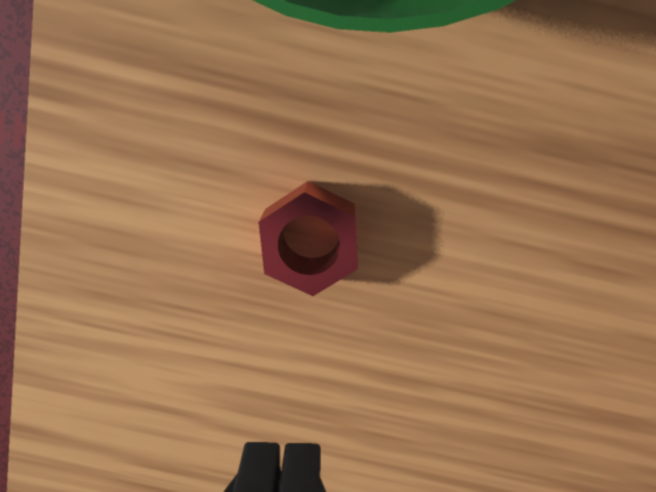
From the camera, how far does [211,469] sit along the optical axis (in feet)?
0.793

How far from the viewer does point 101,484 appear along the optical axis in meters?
0.246

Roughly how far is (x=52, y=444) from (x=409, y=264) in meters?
0.169

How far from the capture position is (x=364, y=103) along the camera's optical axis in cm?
19.0

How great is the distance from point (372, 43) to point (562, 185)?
0.267ft

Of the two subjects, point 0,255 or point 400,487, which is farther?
point 400,487

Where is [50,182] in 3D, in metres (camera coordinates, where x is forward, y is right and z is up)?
(0.203, -0.099, 0.023)

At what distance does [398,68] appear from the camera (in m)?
0.186

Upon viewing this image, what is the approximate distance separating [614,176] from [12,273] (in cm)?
22.3

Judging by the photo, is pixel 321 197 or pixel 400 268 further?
pixel 400 268

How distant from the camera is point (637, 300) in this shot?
210 mm

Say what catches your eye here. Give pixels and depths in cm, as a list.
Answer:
- nut [299, 265]: 19.9 cm

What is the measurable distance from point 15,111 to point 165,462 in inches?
5.96

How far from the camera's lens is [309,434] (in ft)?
0.768

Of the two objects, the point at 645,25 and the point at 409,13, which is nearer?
the point at 409,13

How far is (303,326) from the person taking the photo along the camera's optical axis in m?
0.218

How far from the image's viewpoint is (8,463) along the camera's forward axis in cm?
24.4

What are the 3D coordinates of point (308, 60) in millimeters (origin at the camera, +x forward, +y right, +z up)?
(186, -7, 61)
